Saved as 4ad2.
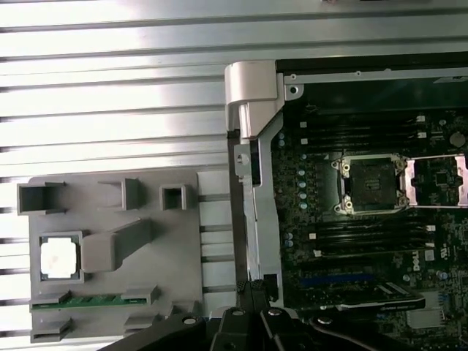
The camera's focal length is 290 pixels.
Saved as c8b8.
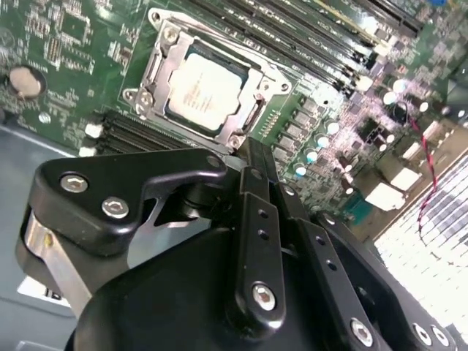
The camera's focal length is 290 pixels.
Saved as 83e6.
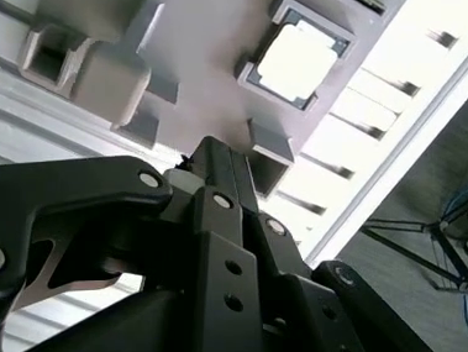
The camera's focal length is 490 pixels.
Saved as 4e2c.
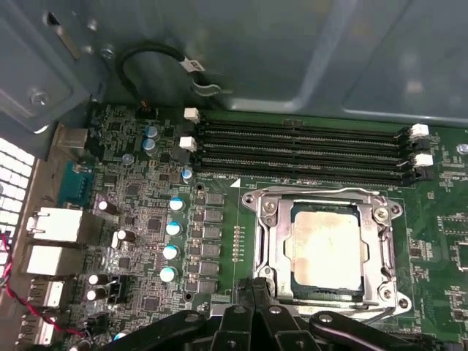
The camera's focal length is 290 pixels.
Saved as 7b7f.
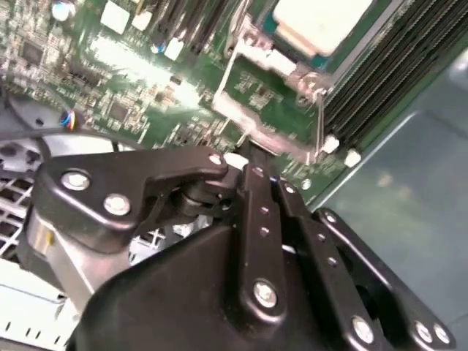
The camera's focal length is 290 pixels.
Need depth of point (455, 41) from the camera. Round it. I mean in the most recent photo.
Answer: It's 0.17 metres away.
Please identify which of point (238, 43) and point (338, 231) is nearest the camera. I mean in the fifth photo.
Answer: Point (338, 231) is nearer the lens.
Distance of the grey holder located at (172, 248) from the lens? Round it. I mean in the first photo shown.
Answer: Depth: 0.37 metres.
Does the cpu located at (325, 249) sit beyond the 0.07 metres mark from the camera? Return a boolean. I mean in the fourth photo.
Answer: True
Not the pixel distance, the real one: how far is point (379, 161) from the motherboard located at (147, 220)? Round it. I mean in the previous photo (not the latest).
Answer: 0.15 metres
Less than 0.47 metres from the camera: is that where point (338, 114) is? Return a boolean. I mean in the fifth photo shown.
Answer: True
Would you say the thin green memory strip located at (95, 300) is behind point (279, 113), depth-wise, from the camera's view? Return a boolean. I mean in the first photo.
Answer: True
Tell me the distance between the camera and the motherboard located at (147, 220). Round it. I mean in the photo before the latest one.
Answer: Somewhere near 0.18 metres.
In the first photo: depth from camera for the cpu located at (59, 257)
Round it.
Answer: The cpu located at (59, 257) sits about 0.35 metres away.
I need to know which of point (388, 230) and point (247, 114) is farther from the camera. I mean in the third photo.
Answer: Point (388, 230) is the more distant one.
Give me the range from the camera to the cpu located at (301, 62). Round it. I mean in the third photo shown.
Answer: I'd estimate 0.34 metres.
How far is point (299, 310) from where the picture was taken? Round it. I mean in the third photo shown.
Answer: Estimated at 0.09 metres.
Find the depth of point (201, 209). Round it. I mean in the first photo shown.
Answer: Roughly 0.38 metres from the viewpoint.
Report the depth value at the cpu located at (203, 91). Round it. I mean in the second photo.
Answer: It's roughly 0.19 metres from the lens.
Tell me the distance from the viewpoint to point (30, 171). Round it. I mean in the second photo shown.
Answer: It's 0.20 metres away.
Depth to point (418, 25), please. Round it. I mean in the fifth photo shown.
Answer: Depth: 0.17 metres.
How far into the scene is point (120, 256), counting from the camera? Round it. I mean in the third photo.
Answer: Maybe 0.11 metres.
